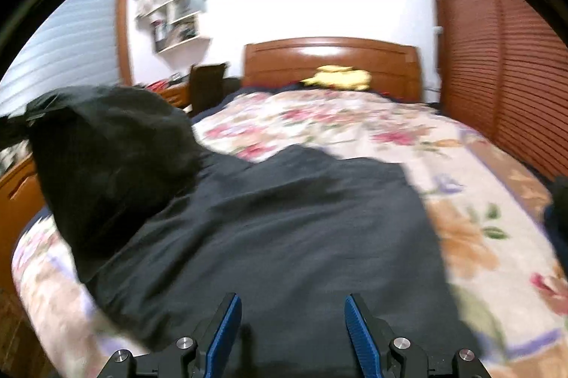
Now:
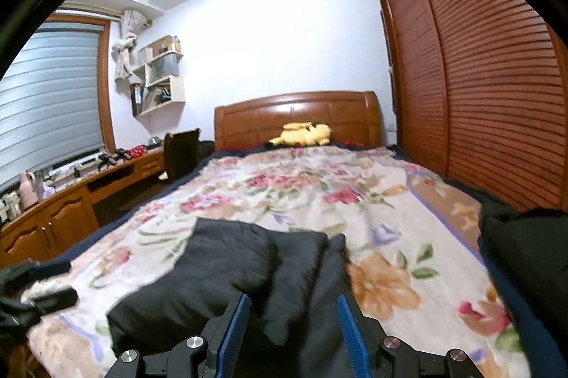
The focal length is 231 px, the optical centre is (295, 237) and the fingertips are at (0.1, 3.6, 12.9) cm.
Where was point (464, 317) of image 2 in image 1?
[538, 290]
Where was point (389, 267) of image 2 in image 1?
[461, 219]
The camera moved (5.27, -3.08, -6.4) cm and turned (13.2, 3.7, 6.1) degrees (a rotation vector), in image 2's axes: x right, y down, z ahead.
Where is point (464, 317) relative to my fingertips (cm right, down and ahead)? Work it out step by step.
Match in image 1: (538, 290)
Lens distortion: too large to triangulate
Estimated depth ≈ 18.9 cm
Right of the camera ≈ 18.1 cm
Down from the camera ≈ 8.6 cm
From the fingertips = (right, down, depth) - fingertips = (18.1, 8.6, 18.9) - (0.1, 3.6, 12.9) = (18.0, 5.0, 6.0) cm
Between the fingers? no
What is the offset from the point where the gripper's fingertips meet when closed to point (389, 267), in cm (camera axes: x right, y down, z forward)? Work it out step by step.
Match in image 1: (461, 219)
Lens distortion: too large to triangulate
Estimated depth ≈ 29.4 cm
Right of the camera ≈ 12.8 cm
Down from the camera ≈ 4.1 cm
From the fingertips = (right, down, depth) - fingertips = (12.8, 4.1, 29.4) - (0.1, 3.6, 12.9) = (12.7, 0.5, 16.5) cm
Between the fingers? no
